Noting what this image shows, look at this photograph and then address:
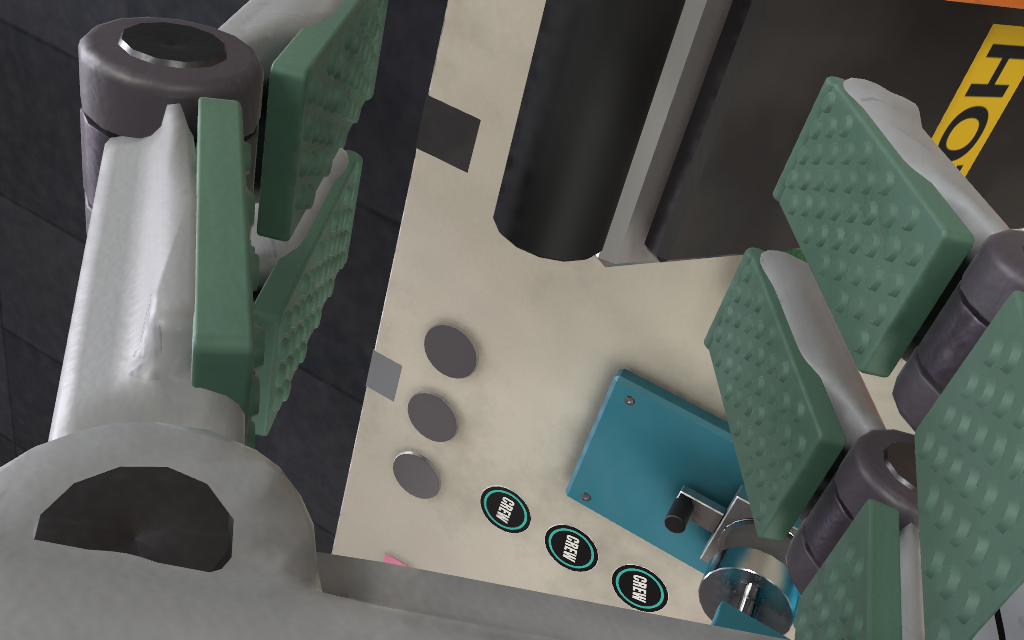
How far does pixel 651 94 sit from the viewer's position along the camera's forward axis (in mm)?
161

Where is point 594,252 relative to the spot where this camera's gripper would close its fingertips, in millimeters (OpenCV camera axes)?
(8, 1, 51)

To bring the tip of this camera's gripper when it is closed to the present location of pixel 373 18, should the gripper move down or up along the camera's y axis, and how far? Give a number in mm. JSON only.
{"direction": "up", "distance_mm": 25}

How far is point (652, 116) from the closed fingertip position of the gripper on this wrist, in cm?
13.0

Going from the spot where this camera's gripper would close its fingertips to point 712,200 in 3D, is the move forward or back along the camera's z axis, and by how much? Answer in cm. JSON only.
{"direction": "forward", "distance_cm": 12.9}

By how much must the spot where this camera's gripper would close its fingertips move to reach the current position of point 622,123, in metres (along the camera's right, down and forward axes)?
(0.012, -0.021, 0.032)

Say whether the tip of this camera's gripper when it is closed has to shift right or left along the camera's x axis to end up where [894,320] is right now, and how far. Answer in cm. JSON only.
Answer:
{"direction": "right", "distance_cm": 3.5}

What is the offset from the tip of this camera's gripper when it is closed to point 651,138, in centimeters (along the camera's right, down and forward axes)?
(3.1, -3.7, 12.2)

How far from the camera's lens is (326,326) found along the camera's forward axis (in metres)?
2.054

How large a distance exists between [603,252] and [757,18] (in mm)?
81

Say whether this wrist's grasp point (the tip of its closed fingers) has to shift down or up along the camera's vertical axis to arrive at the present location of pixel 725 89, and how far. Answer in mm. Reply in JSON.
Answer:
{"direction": "up", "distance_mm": 47}

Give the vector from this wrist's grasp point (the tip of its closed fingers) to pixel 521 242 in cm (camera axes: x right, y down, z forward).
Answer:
(-0.6, -0.1, 4.7)

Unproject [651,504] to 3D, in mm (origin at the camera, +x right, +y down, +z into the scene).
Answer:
(121, 160, 772)

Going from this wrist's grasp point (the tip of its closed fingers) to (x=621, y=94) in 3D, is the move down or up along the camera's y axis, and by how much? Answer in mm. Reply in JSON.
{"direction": "up", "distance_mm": 25}

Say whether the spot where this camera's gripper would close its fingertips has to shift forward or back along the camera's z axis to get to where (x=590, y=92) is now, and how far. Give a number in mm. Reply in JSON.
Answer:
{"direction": "forward", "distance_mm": 27}

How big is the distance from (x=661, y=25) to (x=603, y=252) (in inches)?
4.95

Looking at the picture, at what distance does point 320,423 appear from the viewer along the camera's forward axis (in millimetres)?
2218

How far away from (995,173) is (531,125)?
230 millimetres

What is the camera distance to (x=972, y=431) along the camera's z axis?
0.079 metres

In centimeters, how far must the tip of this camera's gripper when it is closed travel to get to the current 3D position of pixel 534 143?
4.1
